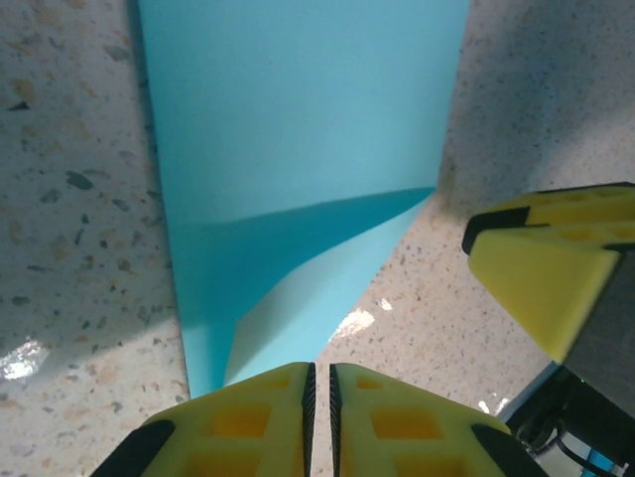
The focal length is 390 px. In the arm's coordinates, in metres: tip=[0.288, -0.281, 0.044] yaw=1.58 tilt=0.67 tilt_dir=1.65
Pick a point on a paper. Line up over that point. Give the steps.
Paper: at (297, 130)
Spot straight below the gripper: (252, 313)
Error right in the image: about 0.017 m
Error up in the image: about 0.053 m
Image right, in the arm's axes = (cos(yaw), sin(yaw)) = (cos(1.58), sin(1.58)) = (-0.009, 1.000)
Image up, in the arm's axes = (-sin(yaw), cos(yaw)) = (-1.000, -0.009)
Move = error right * image right + error up * image up = 0.017 * (-0.009, 1.000) + 0.053 * (-1.000, -0.009) = (-0.053, 0.017) m
New position = tip + move = (0.288, -0.281) + (-0.053, 0.017) = (0.235, -0.264) m
Distance to move = sqrt((-0.053)^2 + 0.017^2) = 0.056 m
Already lined up (within 0.02 m)? 0.056 >= 0.02, so no
